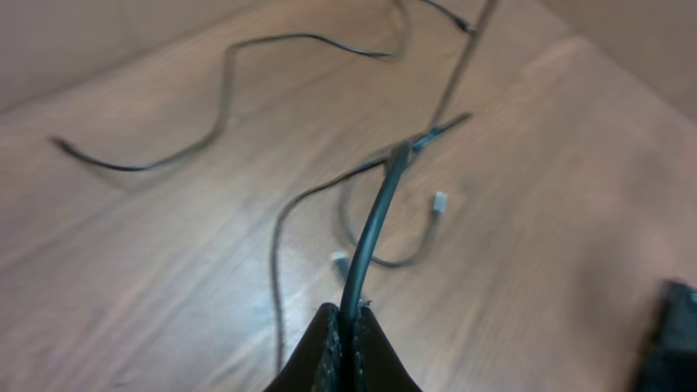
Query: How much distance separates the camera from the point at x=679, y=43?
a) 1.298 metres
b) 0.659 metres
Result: b) 0.659 metres
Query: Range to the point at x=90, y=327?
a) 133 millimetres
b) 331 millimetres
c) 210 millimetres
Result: b) 331 millimetres
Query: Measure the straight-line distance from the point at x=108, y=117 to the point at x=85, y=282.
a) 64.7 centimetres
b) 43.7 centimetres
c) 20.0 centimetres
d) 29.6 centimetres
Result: c) 20.0 centimetres
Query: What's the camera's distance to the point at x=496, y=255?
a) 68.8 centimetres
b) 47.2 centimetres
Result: b) 47.2 centimetres
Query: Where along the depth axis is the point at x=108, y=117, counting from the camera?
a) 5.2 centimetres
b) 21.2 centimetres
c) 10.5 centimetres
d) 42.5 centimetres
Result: d) 42.5 centimetres
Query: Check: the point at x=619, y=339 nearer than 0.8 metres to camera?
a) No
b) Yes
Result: b) Yes
